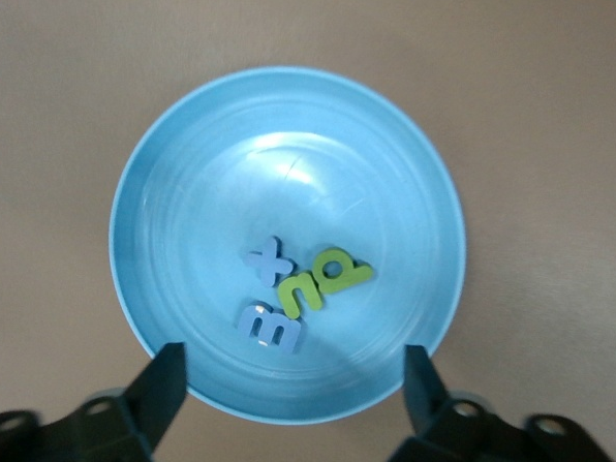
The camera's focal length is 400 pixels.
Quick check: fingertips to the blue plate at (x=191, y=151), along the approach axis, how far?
3.0 in.
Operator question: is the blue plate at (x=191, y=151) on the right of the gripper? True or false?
False.
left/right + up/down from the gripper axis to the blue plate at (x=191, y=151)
Left: 2.5 in / up: 3.7 in.
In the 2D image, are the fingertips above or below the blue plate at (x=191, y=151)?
Below.
